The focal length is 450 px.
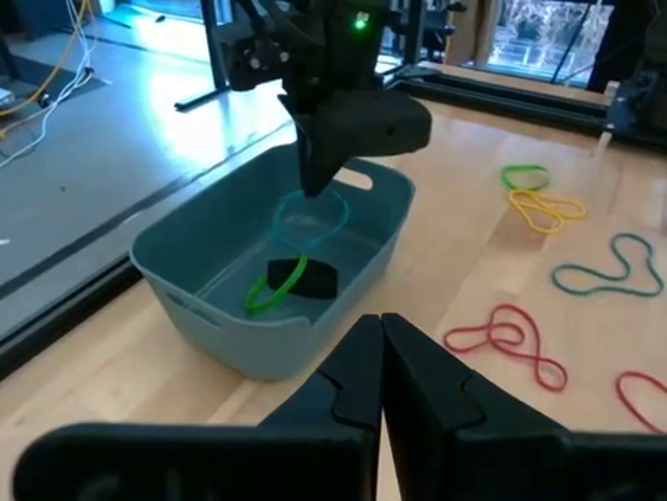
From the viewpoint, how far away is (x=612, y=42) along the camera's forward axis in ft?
2.765

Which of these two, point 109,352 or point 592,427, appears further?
point 109,352

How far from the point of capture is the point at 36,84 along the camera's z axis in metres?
3.018

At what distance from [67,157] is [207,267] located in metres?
2.412

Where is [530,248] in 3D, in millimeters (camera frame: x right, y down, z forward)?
(190, -2, 439)

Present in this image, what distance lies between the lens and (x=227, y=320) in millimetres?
261

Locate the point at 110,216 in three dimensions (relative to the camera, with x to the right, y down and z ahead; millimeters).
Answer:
(-985, -150, 1958)

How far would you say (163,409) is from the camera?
297 millimetres

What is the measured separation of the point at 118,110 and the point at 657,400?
3.142 m

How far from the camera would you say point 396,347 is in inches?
3.36

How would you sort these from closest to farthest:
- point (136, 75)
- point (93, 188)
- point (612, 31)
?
point (612, 31)
point (93, 188)
point (136, 75)

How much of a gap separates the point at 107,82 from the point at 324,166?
3.468 metres

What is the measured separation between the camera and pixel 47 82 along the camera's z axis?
2.995 meters

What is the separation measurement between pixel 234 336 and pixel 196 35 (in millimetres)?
4244

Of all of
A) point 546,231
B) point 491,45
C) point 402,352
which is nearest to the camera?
point 402,352

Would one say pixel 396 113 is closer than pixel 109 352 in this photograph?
Yes

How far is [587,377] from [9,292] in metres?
1.844

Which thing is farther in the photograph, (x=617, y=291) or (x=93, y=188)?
(x=93, y=188)

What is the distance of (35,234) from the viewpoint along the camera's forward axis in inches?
72.92

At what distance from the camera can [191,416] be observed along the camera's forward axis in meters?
0.293

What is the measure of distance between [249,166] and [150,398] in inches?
7.97

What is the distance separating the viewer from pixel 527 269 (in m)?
0.415

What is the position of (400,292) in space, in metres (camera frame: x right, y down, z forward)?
(0.057, 0.036, 0.388)
